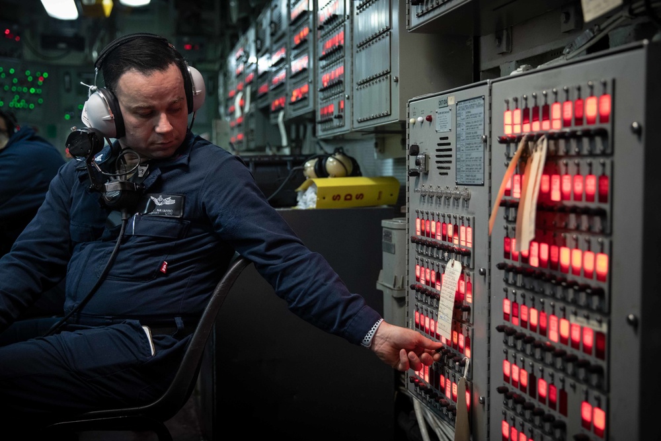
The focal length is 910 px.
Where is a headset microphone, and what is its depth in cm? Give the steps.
Position in the image: (104, 179)
Opposite edges: (72, 129), (136, 204)
Apparent size = √((136 - 72)² + (204 - 129)²) = 99 px
True size ≈ 18.3 cm
Distance from the camera = focal length · true size / apparent size = 910 · 18.3 / 99 = 168.2 cm
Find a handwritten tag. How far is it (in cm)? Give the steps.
Position in the image: (447, 298)
Opposite edges: (443, 336), (453, 259)
Apparent size = √((453 - 443)² + (336 - 259)²) = 78 px
True size ≈ 14.4 cm
Distance from the camera = focal length · true size / apparent size = 910 · 14.4 / 78 = 168.0 cm
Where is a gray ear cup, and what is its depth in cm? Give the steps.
Position in the image: (104, 114)
Opposite edges: (92, 93), (117, 137)
Apparent size = √((117 - 92)² + (137 - 93)²) = 51 px
True size ≈ 9.5 cm
Distance from the camera = focal length · true size / apparent size = 910 · 9.5 / 51 = 169.5 cm
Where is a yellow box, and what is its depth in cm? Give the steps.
Position in the image: (353, 192)
Opposite edges: (296, 190), (398, 190)
Apparent size = 398 - 296 = 102 px
True size ≈ 28.2 cm
Distance from the camera = focal length · true size / apparent size = 910 · 28.2 / 102 = 251.6 cm
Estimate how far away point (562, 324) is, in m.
1.411
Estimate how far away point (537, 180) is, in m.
1.407
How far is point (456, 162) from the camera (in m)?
1.678
